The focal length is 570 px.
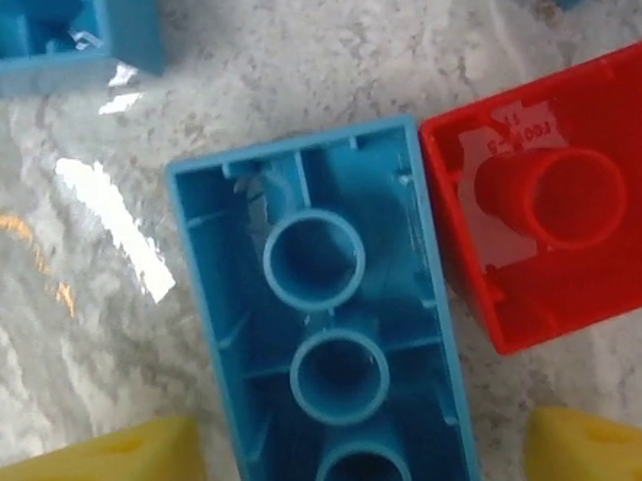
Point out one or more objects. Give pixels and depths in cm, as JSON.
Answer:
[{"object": "upturned red square brick", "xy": [571, 216], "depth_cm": 7.5}, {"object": "upturned light blue brick", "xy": [339, 354], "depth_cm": 8.8}]

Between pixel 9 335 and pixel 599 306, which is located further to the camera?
pixel 9 335

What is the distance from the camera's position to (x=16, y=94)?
0.301ft

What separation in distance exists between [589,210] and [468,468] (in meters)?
0.038

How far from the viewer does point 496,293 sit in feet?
0.228

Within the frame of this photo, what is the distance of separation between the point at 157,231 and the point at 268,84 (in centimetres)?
3.1

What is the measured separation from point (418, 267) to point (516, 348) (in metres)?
0.024

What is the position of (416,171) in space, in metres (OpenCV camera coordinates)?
(0.012, -0.008, 0.069)

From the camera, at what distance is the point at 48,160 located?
0.096 meters

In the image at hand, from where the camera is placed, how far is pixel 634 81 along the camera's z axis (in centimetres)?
6.9

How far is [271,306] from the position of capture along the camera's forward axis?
0.306ft

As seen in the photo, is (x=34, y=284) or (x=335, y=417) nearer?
(x=335, y=417)

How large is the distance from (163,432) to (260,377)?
0.052 ft

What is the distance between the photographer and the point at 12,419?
4.07 inches

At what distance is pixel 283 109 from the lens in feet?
0.303

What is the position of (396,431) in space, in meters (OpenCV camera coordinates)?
(0.011, 0.029, 0.085)

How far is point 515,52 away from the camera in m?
0.089
